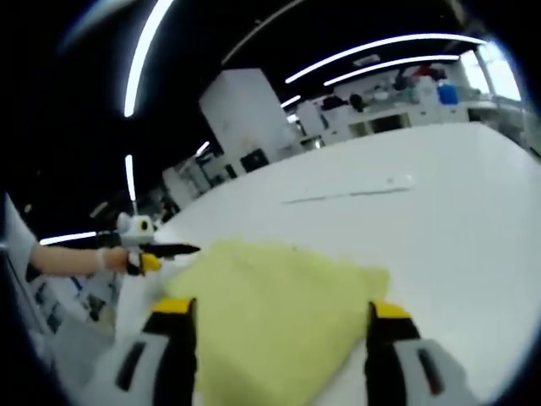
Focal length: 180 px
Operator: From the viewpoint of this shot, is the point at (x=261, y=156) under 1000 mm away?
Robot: Nope.
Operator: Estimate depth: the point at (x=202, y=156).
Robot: Around 5505 mm.
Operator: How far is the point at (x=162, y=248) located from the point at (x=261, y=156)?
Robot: Around 2570 mm.
